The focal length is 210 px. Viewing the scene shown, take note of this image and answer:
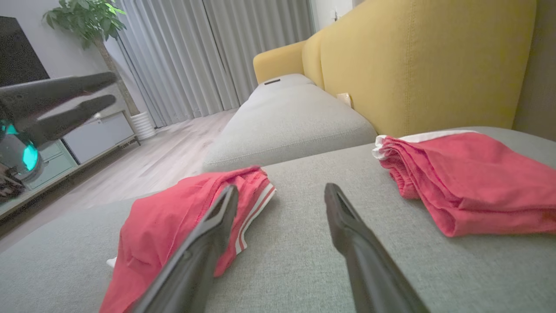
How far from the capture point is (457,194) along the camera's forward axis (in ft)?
0.584

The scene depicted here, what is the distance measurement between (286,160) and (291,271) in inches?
17.53

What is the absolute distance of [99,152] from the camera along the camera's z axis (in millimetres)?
2249

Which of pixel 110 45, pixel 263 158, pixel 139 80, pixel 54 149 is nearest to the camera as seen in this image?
pixel 263 158

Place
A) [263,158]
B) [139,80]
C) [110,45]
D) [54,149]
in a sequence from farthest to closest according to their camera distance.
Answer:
[139,80], [110,45], [54,149], [263,158]

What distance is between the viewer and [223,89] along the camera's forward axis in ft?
11.933

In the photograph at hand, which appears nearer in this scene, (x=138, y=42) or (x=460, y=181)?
(x=460, y=181)

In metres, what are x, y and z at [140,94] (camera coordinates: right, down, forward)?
(-2.347, -1.362, 3.593)

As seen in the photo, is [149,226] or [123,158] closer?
[149,226]

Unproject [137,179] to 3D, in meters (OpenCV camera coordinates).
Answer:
(-1.137, 0.043, 1.718)

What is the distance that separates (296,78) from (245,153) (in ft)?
5.170

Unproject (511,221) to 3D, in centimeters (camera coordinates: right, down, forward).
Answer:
(19.1, 3.9, 16.6)

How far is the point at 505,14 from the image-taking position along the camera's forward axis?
404 millimetres

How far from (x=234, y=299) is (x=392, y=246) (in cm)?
15.0

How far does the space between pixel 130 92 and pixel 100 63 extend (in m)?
0.518

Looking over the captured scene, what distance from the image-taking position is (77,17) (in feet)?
7.818

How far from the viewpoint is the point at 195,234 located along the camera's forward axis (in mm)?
78

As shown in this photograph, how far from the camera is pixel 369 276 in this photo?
6.3cm

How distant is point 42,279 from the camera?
274 millimetres

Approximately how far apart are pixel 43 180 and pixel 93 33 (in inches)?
84.50

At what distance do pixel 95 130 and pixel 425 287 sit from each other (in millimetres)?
3004

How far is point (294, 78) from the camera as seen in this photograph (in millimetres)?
1976
